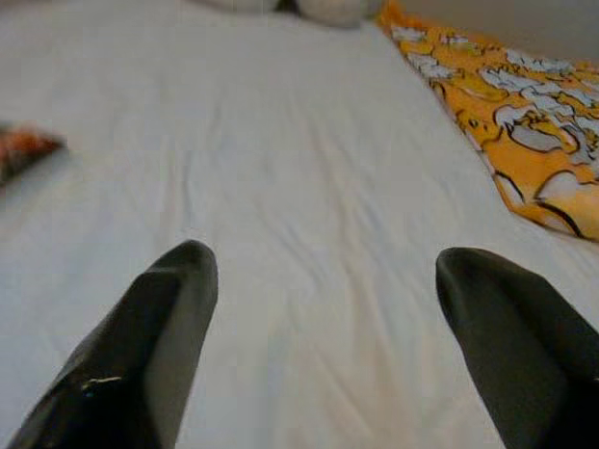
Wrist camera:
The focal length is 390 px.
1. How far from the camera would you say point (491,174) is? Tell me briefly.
Its depth is about 51.5 centimetres.
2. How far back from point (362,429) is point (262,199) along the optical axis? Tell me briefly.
Point (262,199) sits 14.5 centimetres further back.
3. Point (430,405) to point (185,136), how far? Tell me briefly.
Just about 37.1 centimetres.
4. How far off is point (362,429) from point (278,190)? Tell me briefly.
Straight line: 23.9 centimetres.
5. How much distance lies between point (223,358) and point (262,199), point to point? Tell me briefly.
Approximately 17.4 centimetres.
